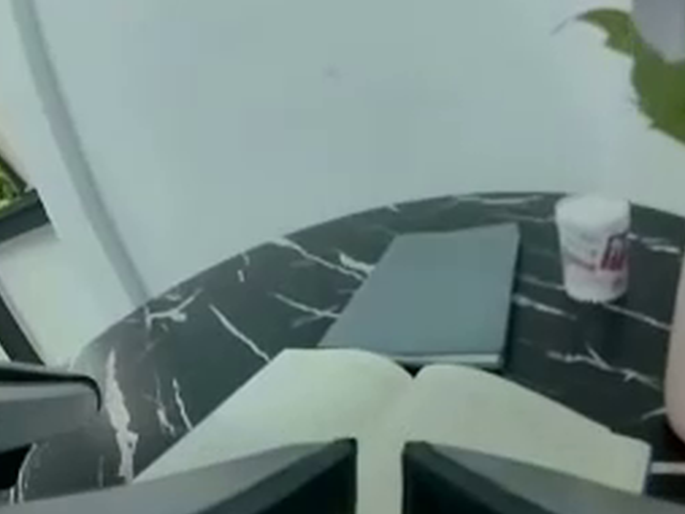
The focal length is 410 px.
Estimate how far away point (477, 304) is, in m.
0.333
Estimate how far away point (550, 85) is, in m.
0.598
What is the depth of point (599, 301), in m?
0.306
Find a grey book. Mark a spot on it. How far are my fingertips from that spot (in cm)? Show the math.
Where the fingertips would meet: pixel (352, 429), depth ~ 10.7 cm
Grey book: pixel (434, 304), depth ~ 35.1 cm
Ahead = object depth - fingertip depth = 35.1 - 10.7 = 24.4 cm
Right of the fingertips ~ 5.7 cm
Down from the fingertips ~ 0.5 cm
Distance = sqrt(ahead**2 + right**2 + down**2) = sqrt(24.4**2 + 5.7**2 + 0.5**2) = 25.1 cm
